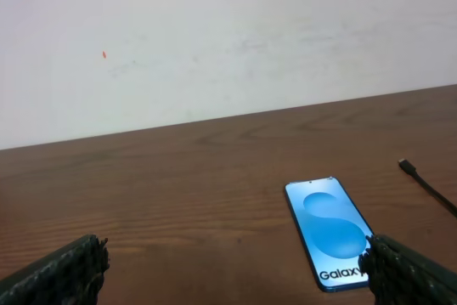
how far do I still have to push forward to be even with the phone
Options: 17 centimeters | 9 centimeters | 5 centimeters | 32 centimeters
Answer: 17 centimeters
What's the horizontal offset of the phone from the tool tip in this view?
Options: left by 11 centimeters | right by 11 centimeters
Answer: right by 11 centimeters
